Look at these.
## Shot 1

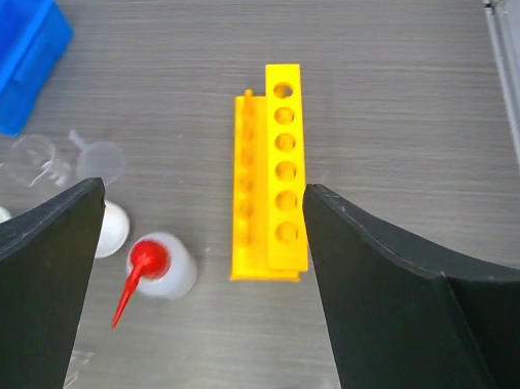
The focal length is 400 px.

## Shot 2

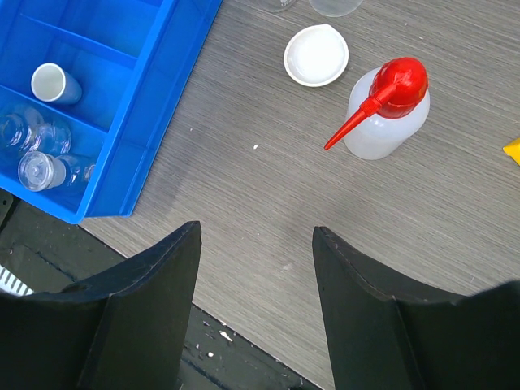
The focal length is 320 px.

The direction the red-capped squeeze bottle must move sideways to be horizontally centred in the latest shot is left.
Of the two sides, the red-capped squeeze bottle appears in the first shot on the left.
